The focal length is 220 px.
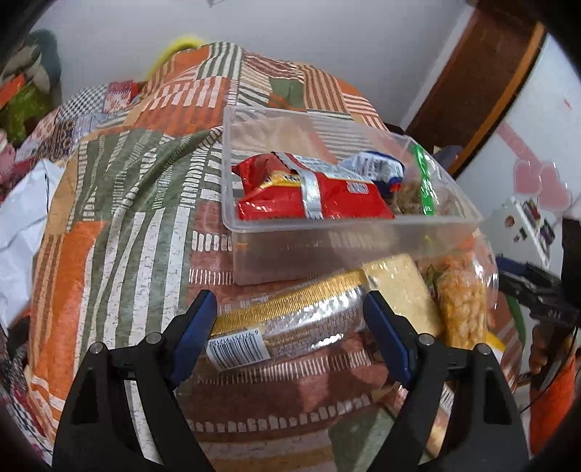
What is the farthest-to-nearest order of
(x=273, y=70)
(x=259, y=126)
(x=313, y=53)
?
(x=313, y=53)
(x=273, y=70)
(x=259, y=126)

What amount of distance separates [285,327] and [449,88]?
238.1cm

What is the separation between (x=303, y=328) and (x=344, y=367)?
0.054 m

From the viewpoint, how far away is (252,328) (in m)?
0.111

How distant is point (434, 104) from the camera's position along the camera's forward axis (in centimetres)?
155.6

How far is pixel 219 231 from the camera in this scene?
187mm

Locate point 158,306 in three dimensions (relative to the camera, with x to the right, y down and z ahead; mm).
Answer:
(-95, 52, 133)

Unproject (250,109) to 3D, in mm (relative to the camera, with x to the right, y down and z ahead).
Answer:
(-42, -127, 199)

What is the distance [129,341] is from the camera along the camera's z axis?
4.32 inches

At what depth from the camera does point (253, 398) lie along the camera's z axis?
0.109m

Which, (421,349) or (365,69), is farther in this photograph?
(365,69)

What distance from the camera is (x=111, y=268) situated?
139mm

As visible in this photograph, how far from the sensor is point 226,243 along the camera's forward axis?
183mm

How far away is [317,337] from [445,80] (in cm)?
242.4

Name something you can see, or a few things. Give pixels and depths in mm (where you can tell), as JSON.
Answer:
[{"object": "blue-white packet", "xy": [377, 167], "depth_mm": 223}, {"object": "green-striped bag", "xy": [423, 181], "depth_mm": 175}, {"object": "clear plastic box", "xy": [326, 247]}, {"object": "red snack packet", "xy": [320, 196]}, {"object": "white cabinet", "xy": [526, 217]}, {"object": "silver-gold packet", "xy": [290, 322], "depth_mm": 116}]

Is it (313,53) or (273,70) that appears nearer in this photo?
(273,70)

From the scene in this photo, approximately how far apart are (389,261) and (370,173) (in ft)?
0.368

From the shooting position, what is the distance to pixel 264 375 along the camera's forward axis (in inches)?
4.77
